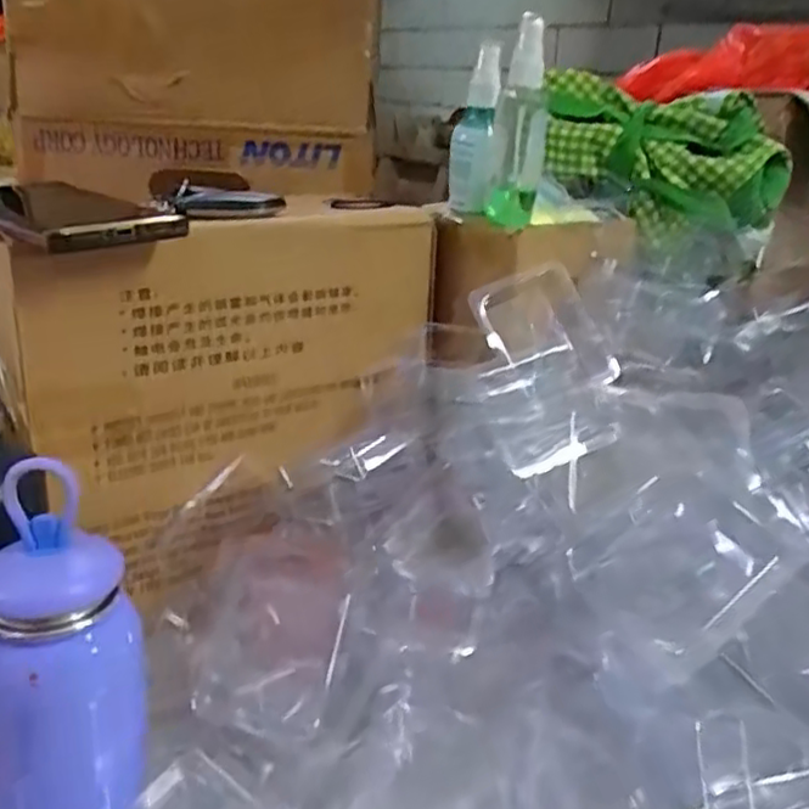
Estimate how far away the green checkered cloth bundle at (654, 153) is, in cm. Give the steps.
Edges: (546, 144), (791, 178)
Physical span ≈ 19.5 cm
Apparent span = √((791 - 546)² + (178 - 144)²) = 247 px
Focal length ≈ 810 px
Distance = focal length × physical span / apparent span = 810 × 19.5 / 247 = 63.9 cm
